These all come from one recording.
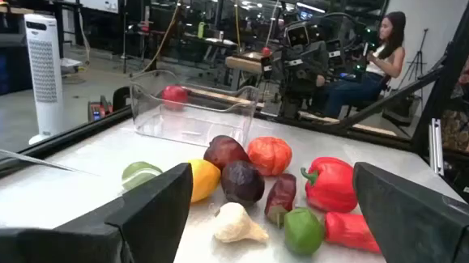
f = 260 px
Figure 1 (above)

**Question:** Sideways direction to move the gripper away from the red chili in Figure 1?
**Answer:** left

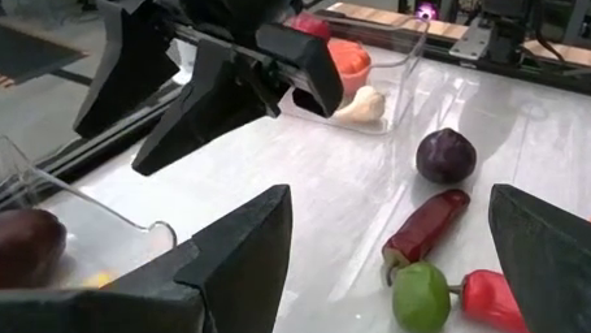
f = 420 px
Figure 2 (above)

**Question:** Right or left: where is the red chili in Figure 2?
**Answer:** right

